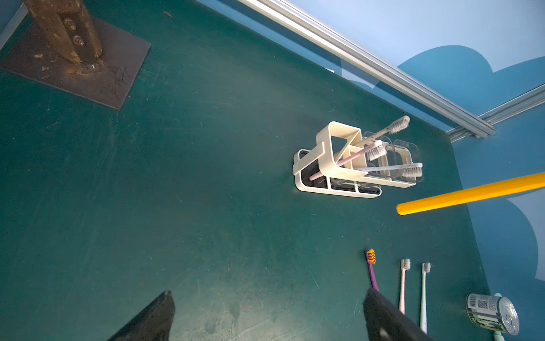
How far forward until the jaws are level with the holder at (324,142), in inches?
9.4
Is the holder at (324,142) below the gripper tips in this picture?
no
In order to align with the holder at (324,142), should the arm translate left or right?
right
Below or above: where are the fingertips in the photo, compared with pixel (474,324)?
above
